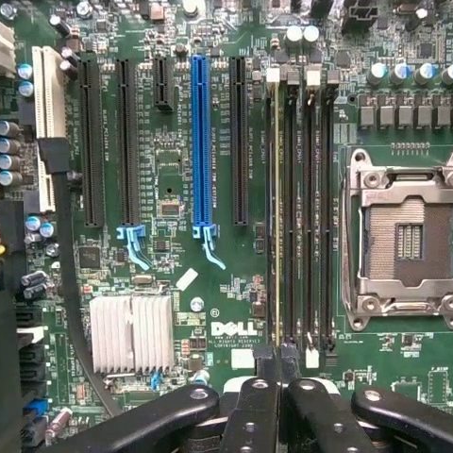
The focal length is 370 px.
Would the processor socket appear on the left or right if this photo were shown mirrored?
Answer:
left
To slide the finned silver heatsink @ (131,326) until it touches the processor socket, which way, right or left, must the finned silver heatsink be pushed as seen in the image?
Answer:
right
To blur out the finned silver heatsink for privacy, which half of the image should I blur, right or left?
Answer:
left
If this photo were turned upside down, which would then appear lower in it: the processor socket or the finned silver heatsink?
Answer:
the processor socket
